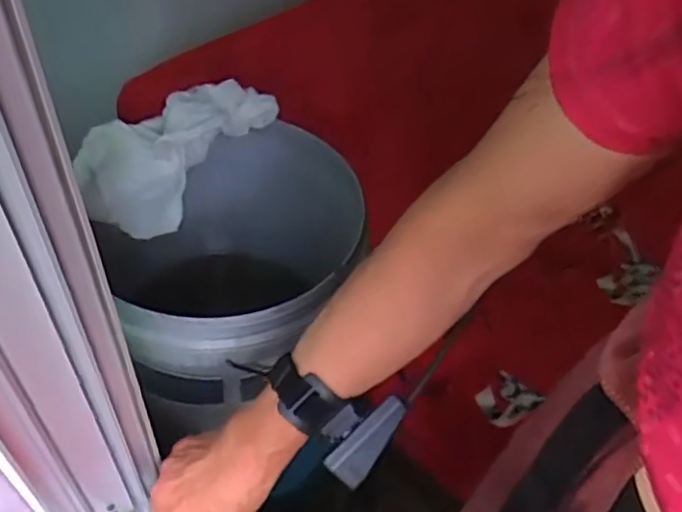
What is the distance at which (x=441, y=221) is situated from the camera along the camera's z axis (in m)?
0.40

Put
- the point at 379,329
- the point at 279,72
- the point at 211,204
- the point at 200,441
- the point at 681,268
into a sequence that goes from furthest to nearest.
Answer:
1. the point at 279,72
2. the point at 211,204
3. the point at 200,441
4. the point at 379,329
5. the point at 681,268

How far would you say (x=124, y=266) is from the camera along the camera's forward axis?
2.487ft

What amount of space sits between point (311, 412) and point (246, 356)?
0.15 meters

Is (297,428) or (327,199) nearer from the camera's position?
(297,428)

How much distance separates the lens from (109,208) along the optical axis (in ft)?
2.23

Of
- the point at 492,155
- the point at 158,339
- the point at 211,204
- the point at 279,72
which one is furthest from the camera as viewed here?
the point at 279,72

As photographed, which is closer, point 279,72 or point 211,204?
point 211,204

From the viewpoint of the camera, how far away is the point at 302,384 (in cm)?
43.2

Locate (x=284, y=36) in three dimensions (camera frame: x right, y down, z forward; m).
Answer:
(-0.120, -0.434, 1.395)

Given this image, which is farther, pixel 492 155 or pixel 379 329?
pixel 379 329

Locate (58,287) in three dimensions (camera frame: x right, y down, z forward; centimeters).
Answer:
(-16.2, 1.7, 36.7)

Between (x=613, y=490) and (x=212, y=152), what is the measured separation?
0.51 meters

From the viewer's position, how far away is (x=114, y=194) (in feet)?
2.20

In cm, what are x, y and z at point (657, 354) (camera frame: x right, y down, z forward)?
(13.0, 4.2, 30.2)

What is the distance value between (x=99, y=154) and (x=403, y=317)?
38.4 centimetres

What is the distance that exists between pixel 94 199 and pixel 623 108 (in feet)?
1.70

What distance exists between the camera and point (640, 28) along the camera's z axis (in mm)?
270

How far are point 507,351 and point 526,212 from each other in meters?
0.71

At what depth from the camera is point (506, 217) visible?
0.37m

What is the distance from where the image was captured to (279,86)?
58.37 inches

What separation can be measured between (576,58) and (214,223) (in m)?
0.55

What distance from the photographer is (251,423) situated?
46.0 cm
